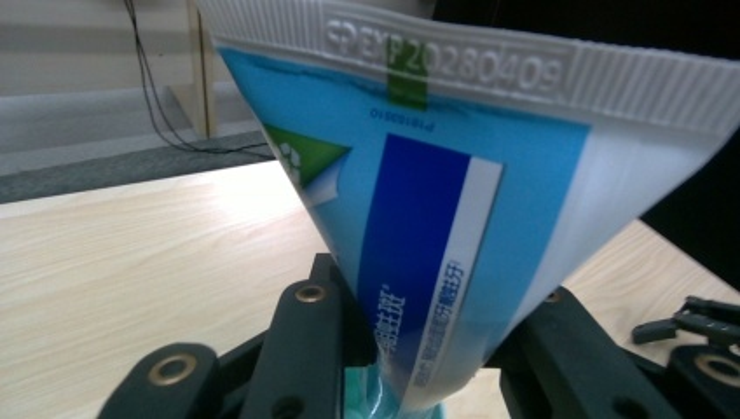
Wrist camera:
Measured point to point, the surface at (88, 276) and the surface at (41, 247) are five centimetres apart.
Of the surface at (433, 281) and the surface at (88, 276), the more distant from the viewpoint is the surface at (88, 276).
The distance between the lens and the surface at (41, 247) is thirty-two centimetres.
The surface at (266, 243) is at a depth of thirty-eight centimetres.
